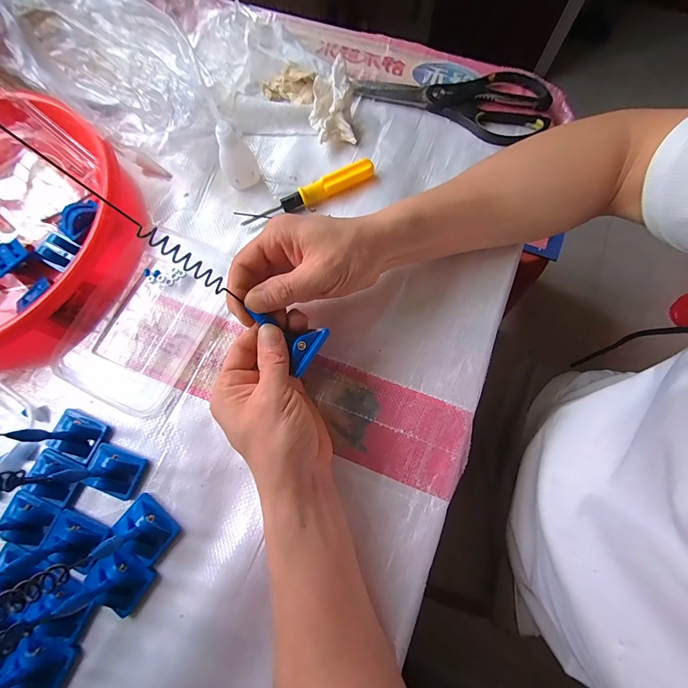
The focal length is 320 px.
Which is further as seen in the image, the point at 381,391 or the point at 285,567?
the point at 381,391

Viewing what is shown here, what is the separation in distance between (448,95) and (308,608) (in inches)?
19.03

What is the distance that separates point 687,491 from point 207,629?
1.070 ft

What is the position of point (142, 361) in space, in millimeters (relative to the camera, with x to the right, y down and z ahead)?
(-186, 16, 296)

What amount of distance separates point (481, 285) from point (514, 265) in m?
0.038

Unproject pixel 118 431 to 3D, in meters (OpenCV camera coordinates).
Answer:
(-0.197, 0.076, 0.281)

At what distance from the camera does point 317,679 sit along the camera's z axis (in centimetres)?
18.1

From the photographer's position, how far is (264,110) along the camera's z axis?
1.188 ft

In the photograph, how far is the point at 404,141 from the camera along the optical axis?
351 millimetres

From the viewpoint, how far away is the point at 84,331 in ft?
1.015

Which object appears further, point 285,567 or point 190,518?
point 190,518

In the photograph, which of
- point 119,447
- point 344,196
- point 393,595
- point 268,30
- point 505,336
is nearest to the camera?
point 393,595

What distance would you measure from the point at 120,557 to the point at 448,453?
0.266m

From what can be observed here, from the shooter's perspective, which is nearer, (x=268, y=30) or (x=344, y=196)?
(x=344, y=196)

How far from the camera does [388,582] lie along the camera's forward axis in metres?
0.242

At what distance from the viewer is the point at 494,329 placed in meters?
0.292

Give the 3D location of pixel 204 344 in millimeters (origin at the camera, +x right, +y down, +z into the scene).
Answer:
(-130, 0, 299)

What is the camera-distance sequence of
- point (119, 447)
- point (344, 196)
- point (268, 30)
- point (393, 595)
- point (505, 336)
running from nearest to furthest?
point (393, 595), point (119, 447), point (344, 196), point (268, 30), point (505, 336)

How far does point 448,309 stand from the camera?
298mm

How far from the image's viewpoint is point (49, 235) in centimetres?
32.3

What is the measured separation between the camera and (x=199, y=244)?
0.320m

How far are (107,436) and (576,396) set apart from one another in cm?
50.8

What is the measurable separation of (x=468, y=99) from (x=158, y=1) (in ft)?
1.286
